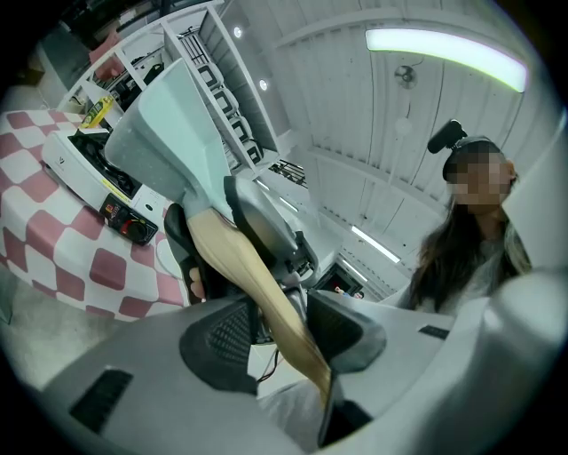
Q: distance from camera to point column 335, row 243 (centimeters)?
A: 447.5 cm
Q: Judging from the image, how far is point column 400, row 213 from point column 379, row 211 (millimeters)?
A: 431 mm
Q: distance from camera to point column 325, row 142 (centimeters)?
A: 219.4 cm
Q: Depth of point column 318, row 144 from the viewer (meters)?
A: 2.357 m
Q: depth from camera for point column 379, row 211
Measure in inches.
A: 90.2 in
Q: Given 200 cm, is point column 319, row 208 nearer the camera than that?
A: No
